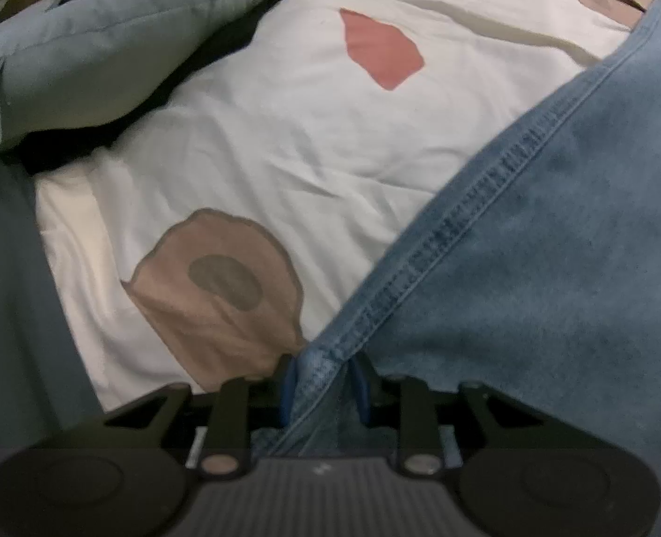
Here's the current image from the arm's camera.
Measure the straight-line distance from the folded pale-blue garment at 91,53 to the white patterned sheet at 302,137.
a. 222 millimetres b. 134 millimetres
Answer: b
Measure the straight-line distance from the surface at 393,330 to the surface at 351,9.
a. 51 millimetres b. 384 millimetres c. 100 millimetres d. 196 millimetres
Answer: d
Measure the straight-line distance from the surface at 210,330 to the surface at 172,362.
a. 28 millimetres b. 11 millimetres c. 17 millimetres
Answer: a
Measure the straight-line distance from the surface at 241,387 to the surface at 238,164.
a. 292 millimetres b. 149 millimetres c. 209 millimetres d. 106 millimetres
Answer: d
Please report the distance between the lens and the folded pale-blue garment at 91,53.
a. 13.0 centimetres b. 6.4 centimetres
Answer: a
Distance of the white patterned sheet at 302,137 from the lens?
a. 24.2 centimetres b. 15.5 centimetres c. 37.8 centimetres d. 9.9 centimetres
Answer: b
